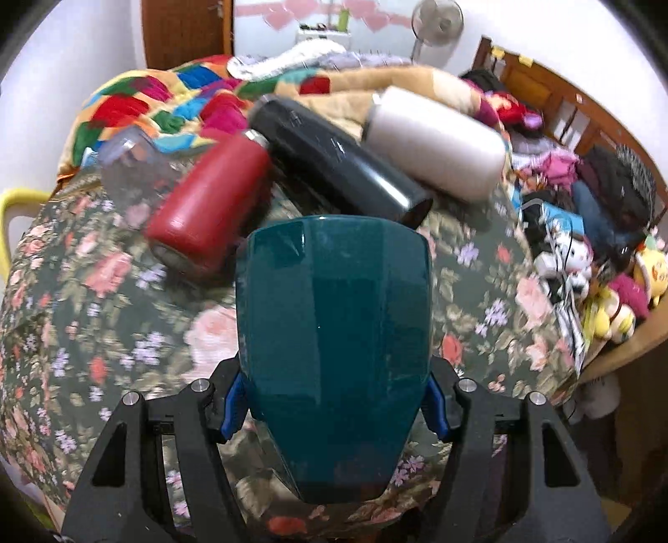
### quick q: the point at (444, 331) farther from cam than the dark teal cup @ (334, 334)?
yep

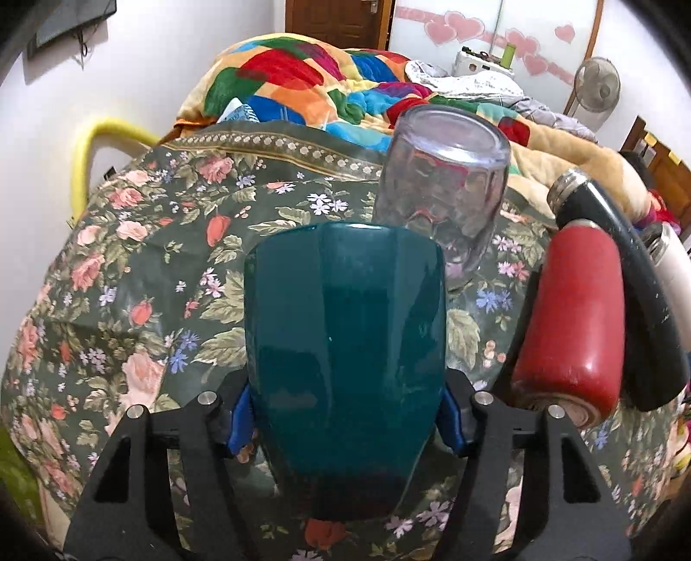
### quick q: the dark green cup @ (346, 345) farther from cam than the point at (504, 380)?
nope

